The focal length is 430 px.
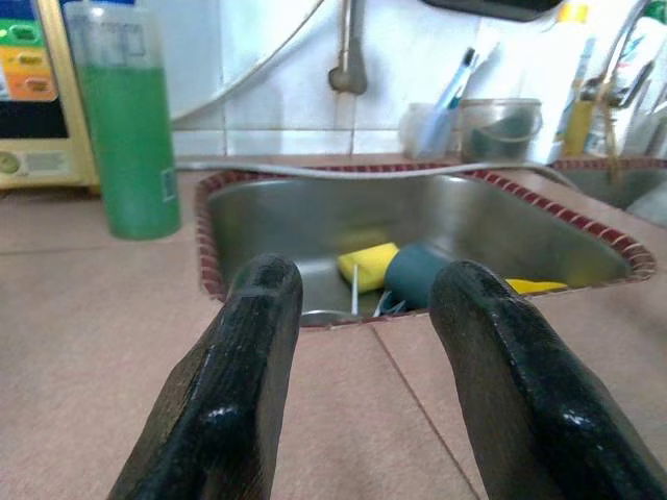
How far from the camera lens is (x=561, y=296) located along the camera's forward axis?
0.313 meters

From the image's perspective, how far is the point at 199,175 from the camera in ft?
1.654

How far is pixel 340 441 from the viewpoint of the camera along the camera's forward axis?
0.617 feet

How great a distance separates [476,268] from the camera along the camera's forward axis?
0.097 m

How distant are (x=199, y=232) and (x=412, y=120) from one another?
14.97 inches

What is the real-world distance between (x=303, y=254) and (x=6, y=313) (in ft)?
1.236

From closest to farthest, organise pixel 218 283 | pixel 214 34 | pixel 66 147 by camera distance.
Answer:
pixel 218 283 < pixel 66 147 < pixel 214 34

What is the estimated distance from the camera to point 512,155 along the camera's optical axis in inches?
24.19

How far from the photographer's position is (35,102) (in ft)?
1.130

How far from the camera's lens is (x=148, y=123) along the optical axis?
1.028 feet

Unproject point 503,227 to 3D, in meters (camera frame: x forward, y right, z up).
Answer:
(0.570, 0.226, 0.027)

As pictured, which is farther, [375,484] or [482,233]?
[482,233]

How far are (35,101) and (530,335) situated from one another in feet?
1.364

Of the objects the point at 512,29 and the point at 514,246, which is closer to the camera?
the point at 514,246

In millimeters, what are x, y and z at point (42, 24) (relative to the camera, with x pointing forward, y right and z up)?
(324, -228, 173)

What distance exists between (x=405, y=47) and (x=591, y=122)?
1.261ft

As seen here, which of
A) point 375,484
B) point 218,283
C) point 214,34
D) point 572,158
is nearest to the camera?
point 375,484

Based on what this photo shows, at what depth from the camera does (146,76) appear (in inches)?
11.87

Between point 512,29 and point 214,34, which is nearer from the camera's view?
point 214,34

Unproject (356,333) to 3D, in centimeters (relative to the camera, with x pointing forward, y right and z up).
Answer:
(25.8, 1.2, -5.3)

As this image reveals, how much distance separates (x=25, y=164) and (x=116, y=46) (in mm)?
158

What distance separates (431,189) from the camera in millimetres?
615
